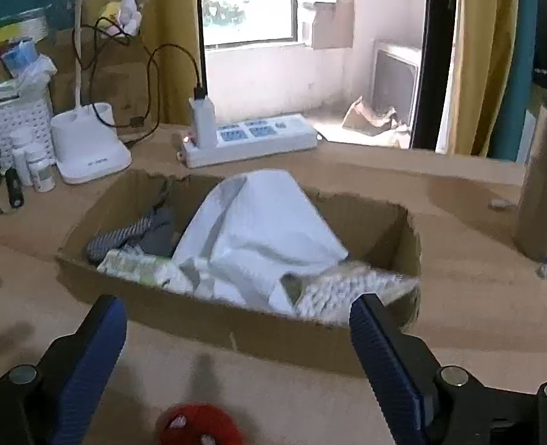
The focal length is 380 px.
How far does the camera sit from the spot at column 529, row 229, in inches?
Approx. 13.0 in.

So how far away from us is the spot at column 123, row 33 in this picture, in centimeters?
Approx. 46.8 cm.

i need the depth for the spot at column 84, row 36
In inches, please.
Approx. 16.8 in.

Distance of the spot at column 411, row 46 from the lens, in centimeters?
Approx. 235.8 cm.

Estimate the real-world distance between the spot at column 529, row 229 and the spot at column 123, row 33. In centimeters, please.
Approx. 57.1 cm.

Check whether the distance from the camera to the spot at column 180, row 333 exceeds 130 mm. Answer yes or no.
Yes.

